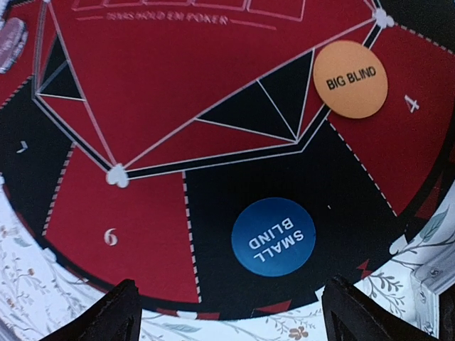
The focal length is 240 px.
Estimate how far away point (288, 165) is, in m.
0.133
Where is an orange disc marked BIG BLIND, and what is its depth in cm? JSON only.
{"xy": [350, 76], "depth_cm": 12.3}
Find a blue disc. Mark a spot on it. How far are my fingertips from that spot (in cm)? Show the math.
Where the fingertips would meet: at (231, 293), depth ≈ 9.3 cm
Blue disc: at (274, 232), depth ≈ 13.2 cm
Forward = object depth - fingertip depth = 13.2 - 9.3 = 3.9 cm
Right of the fingertips ≈ 2.4 cm
Down from the fingertips ≈ -1.7 cm
Total distance = sqrt(forward^2 + right^2 + down^2) = sqrt(3.9^2 + 2.4^2 + (-1.7)^2) = 4.9 cm
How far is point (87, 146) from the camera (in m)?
0.148
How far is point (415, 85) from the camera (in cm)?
12.0
